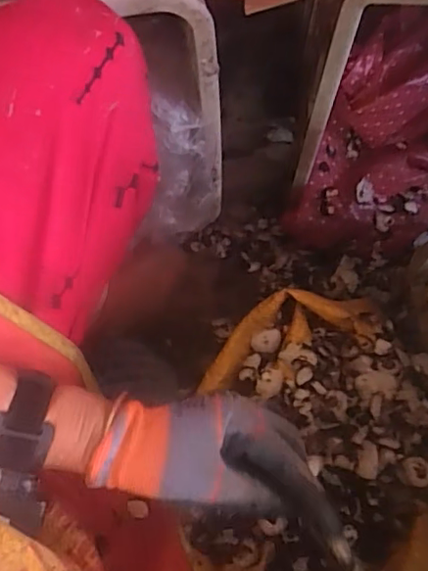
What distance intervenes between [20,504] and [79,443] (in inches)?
2.16

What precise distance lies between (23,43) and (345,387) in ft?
1.305

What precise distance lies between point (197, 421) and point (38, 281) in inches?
5.03

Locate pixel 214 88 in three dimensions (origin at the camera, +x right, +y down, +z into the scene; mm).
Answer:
(0, -174, 497)

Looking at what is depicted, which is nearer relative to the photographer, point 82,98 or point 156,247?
point 82,98

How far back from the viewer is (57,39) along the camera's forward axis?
12.41 inches

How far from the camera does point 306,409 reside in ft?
1.803

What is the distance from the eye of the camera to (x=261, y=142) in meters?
0.783

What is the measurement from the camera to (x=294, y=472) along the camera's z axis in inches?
12.85

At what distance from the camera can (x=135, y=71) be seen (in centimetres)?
35.5

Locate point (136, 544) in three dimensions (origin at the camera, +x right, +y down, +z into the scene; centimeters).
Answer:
(-5.6, 18.6, 40.4)

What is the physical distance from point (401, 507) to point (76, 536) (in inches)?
12.17

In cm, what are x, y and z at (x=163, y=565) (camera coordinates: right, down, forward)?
(-3.6, 20.1, 40.3)

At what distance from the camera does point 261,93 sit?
0.801 m

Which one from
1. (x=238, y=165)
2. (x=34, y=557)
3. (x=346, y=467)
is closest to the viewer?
(x=34, y=557)

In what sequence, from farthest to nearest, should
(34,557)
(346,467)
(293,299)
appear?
(293,299) > (346,467) > (34,557)

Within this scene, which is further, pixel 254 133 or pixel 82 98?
pixel 254 133

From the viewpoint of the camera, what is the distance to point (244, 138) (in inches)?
32.05

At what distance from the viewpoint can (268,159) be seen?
30.35 inches

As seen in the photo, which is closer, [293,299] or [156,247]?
[293,299]

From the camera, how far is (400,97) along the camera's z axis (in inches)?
25.80

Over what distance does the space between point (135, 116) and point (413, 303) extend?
1.217ft

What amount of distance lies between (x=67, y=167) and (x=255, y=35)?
645 millimetres
